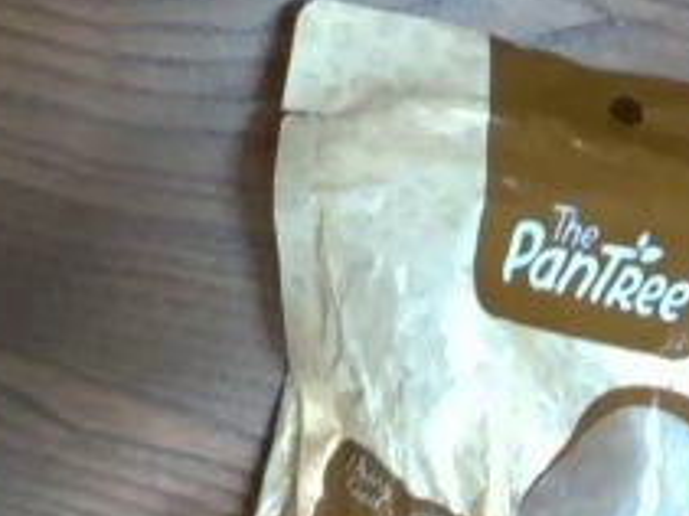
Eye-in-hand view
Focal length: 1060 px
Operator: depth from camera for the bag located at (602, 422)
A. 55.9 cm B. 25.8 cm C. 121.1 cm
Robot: B
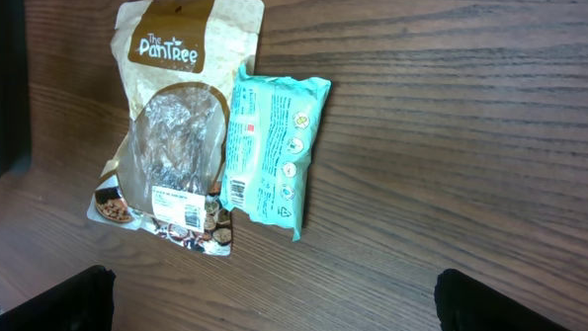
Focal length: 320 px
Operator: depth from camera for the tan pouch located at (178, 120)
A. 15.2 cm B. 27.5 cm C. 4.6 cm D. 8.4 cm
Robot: B
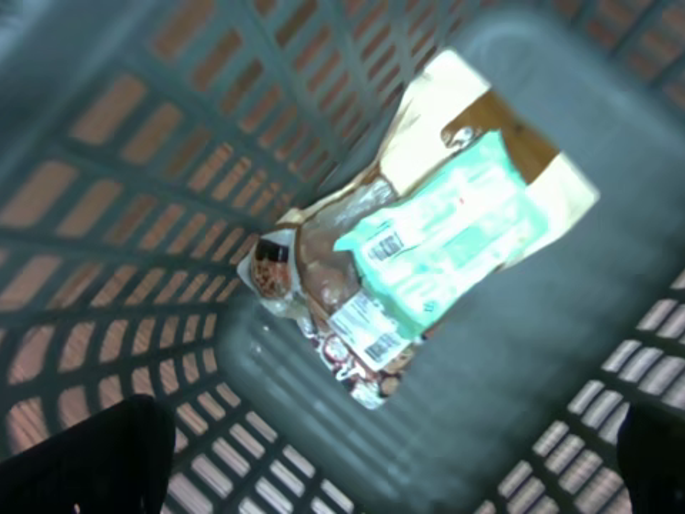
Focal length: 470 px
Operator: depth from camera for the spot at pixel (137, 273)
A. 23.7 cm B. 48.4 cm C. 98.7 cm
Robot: A
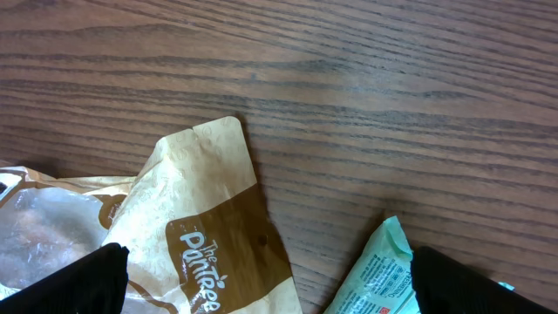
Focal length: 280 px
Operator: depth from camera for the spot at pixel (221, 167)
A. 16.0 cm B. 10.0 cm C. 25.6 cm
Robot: A
